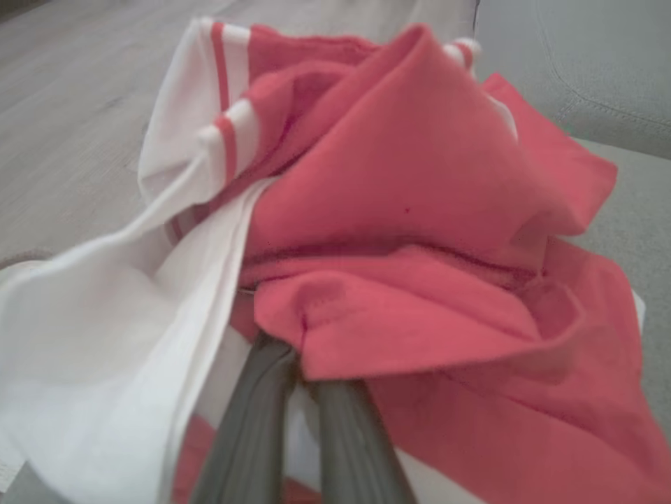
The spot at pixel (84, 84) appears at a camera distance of 95 cm.
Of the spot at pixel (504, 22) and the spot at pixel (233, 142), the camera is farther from the spot at pixel (504, 22).
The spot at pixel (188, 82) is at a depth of 12 cm.
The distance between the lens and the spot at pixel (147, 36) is 118 cm.
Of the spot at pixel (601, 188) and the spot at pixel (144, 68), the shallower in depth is the spot at pixel (601, 188).
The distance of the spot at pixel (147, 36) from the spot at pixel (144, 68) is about 26 cm.
